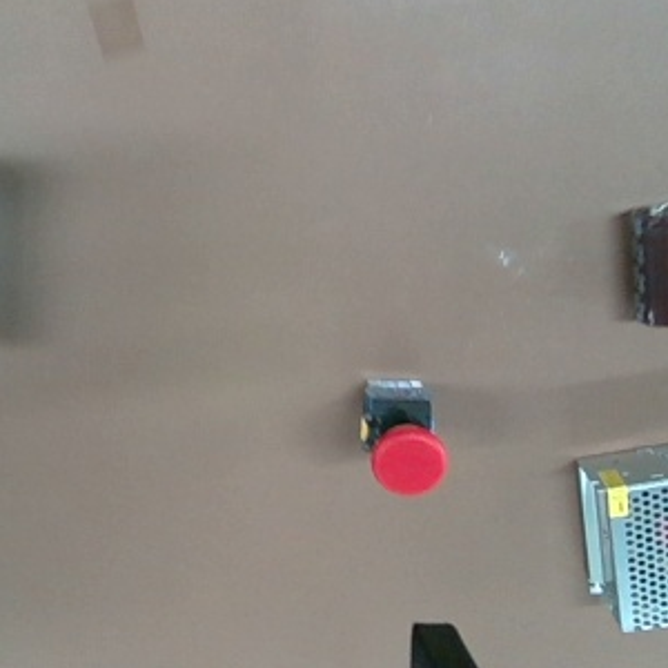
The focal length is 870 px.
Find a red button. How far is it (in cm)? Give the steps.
Pixel: (410, 455)
Edge pixels: (372, 460), (448, 460)
Span in pixels = 448 - 372 = 76 px
Physical span ≈ 3.8 cm
Depth = focal length × physical span / span in pixels = 870 × 3.8 / 76 = 43.5 cm
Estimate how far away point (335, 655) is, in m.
0.57
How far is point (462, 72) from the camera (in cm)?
44.8
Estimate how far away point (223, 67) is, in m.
0.46
